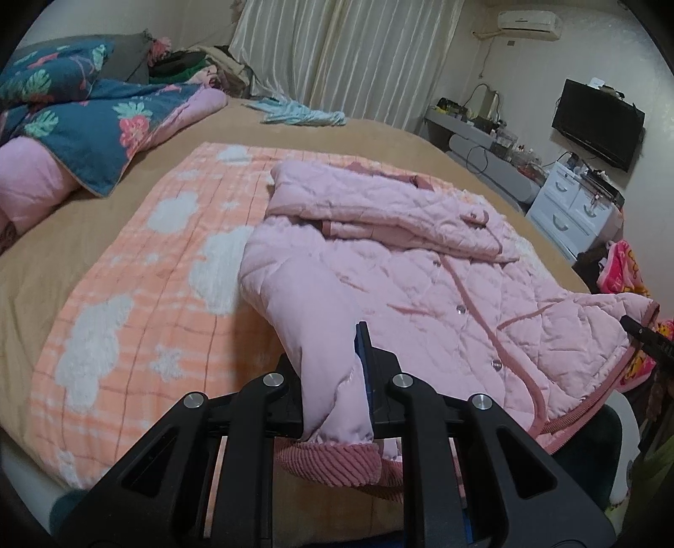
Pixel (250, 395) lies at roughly 7.0 centimetres from the camera.
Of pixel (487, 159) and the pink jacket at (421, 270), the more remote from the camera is pixel (487, 159).
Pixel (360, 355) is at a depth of 9.4 centimetres.
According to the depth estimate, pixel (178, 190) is 44.1 centimetres from the camera.
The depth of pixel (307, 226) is 37.5 centimetres.
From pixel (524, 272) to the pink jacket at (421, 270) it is 28.6 centimetres.
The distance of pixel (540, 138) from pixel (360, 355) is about 249.2 centimetres.
